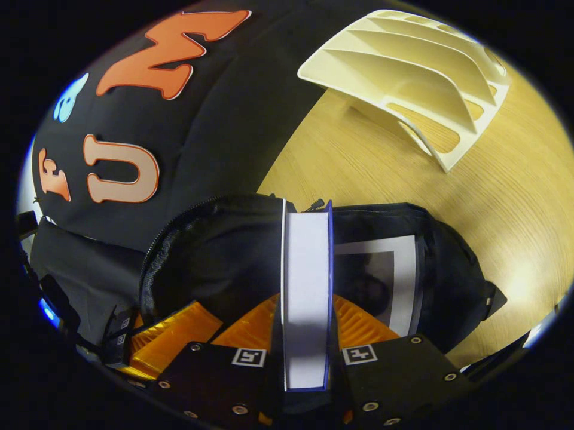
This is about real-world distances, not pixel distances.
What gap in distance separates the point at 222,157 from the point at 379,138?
0.441 meters

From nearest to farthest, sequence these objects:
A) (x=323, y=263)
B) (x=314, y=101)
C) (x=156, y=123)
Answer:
(x=323, y=263)
(x=156, y=123)
(x=314, y=101)

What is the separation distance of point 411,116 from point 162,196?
723 mm

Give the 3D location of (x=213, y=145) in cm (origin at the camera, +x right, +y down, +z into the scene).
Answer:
(-21.4, -22.8, 49.4)

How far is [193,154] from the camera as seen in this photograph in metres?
0.488

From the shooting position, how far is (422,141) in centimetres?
14.4

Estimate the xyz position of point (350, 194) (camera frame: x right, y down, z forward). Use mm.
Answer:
(117, -43, 341)

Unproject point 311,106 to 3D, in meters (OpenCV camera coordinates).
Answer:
(0.069, -0.377, 0.497)

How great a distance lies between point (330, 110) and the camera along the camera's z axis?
17.03 inches

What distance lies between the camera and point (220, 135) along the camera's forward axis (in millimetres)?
481

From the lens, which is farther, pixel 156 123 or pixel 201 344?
pixel 156 123

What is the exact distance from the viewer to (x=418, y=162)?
0.229 metres

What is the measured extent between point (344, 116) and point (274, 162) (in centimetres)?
31.2

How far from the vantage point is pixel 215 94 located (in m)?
0.366

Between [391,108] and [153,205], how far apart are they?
0.756 m

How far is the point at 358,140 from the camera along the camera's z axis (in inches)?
13.43

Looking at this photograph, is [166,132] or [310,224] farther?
[166,132]

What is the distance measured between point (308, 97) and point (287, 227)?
521 millimetres

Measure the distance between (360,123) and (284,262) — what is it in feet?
1.202

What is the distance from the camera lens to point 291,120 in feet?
1.710

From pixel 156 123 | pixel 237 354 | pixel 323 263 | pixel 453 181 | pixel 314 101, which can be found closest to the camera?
pixel 237 354

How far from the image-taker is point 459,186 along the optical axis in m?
0.172

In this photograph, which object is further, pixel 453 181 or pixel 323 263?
pixel 453 181
